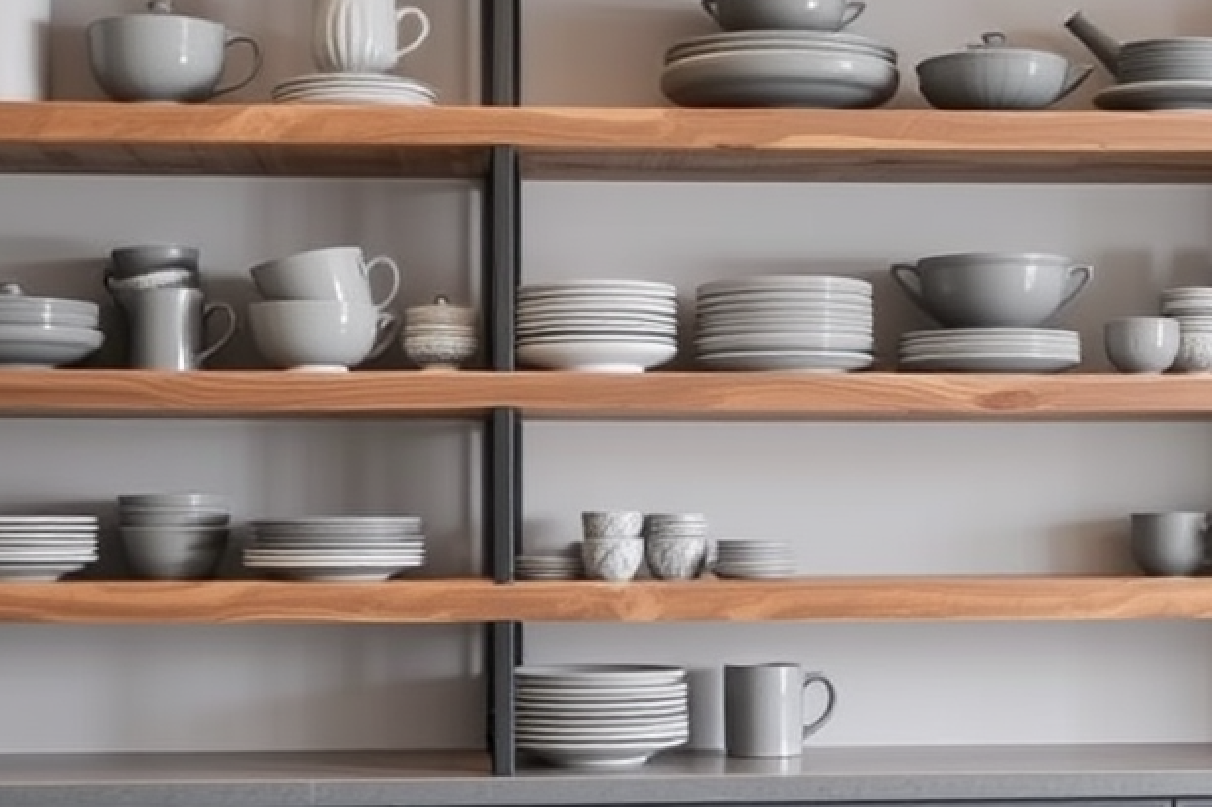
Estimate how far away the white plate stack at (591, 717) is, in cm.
370.3
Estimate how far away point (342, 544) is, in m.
3.725
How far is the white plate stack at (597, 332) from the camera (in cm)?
372.9
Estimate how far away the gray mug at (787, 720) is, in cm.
387.9
